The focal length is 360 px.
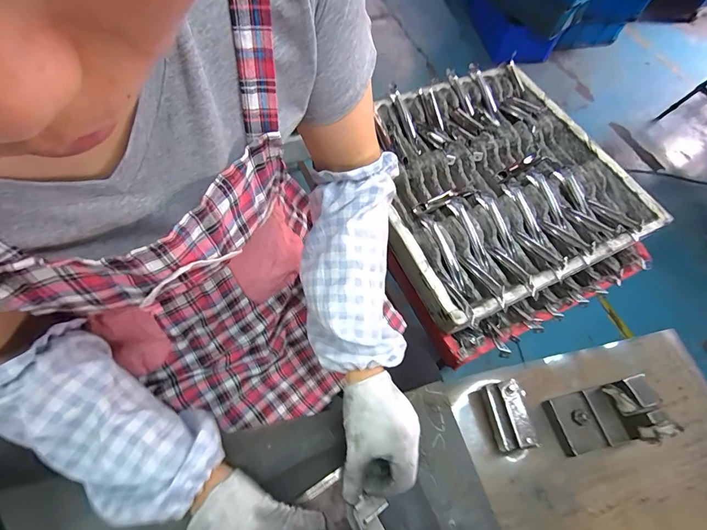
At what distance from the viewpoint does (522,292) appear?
654 mm

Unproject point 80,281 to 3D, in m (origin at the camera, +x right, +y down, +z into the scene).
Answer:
(-0.189, 0.011, 0.248)

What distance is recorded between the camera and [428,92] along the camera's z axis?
33.44 inches

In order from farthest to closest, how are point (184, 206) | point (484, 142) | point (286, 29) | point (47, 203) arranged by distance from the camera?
point (484, 142)
point (184, 206)
point (286, 29)
point (47, 203)

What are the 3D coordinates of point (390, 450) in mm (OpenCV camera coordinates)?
(35, 179, 348)

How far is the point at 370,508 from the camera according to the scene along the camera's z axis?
0.349 metres

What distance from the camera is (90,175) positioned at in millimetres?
213

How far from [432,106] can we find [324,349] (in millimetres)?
694

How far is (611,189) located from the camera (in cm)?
80.7

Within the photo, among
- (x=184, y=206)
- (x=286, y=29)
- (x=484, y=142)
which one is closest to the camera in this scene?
(x=286, y=29)

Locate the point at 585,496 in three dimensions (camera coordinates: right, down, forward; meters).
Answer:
(0.259, 0.258, 0.400)

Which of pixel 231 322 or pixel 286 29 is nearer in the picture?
pixel 286 29

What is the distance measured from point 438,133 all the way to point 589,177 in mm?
348

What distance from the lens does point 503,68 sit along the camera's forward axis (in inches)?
36.36

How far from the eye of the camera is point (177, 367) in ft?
1.455

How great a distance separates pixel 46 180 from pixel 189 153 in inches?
3.11

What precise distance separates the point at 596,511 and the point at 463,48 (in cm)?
225.5

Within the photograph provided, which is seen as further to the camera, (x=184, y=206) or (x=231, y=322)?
(x=231, y=322)

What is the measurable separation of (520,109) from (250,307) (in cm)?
82.7

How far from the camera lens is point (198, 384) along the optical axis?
448 millimetres

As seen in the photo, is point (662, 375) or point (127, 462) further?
point (662, 375)

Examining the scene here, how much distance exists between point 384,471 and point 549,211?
639 mm

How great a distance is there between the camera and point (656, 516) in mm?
401
